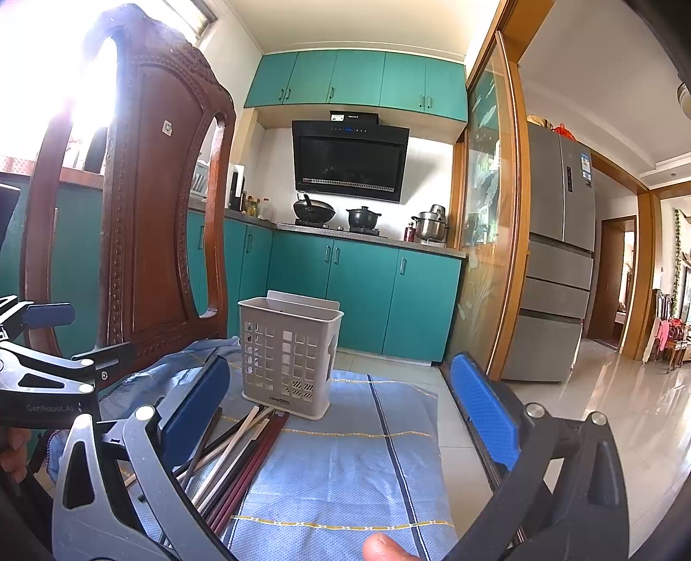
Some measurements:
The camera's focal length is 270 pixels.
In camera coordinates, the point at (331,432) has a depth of 33 cm.
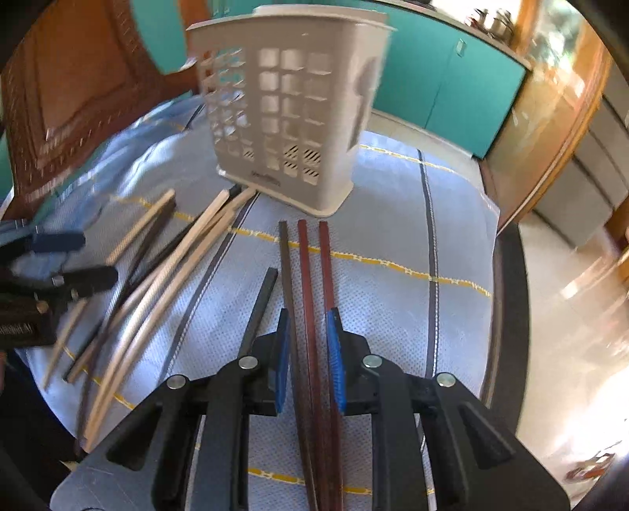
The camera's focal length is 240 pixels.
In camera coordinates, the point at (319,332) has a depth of 15 cm.
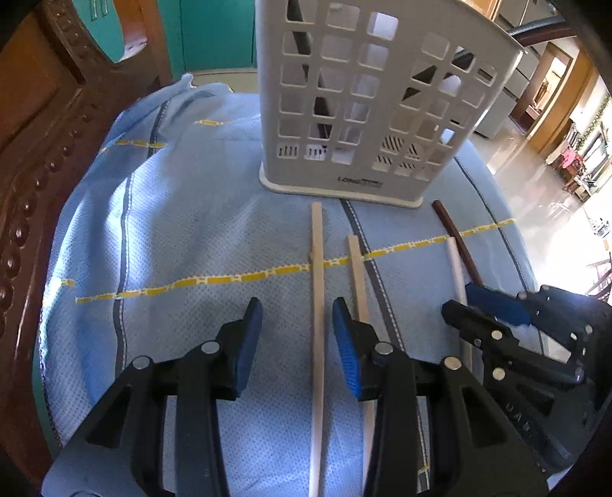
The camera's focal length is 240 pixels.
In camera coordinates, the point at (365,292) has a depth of 14 cm.
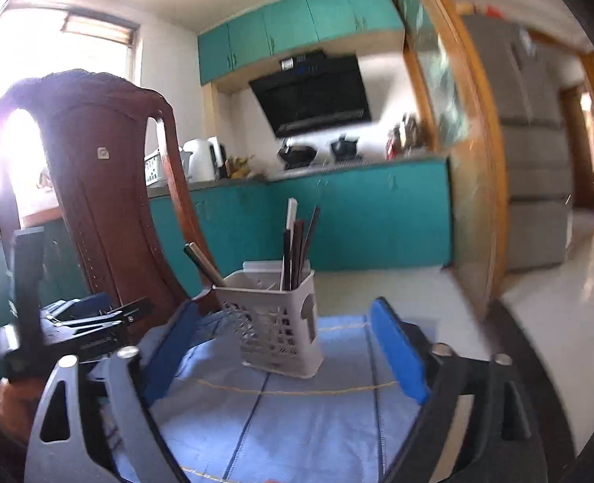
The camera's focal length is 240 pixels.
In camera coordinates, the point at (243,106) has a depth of 254 cm.
